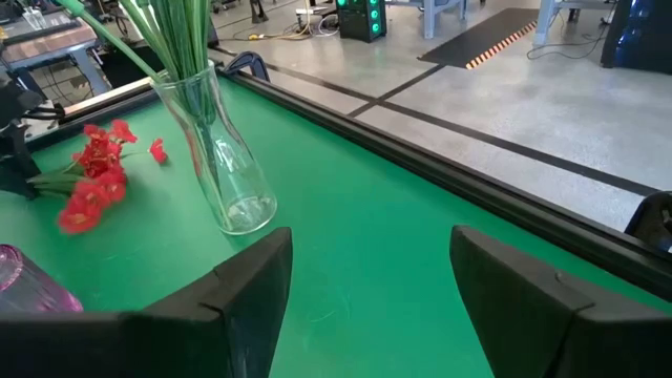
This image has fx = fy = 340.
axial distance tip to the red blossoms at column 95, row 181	24.9 cm
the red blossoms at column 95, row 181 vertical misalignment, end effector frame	6.8 cm down
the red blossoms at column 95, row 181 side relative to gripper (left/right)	Left
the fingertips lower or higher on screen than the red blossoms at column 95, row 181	Lower
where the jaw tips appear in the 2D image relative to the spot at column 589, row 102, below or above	Below
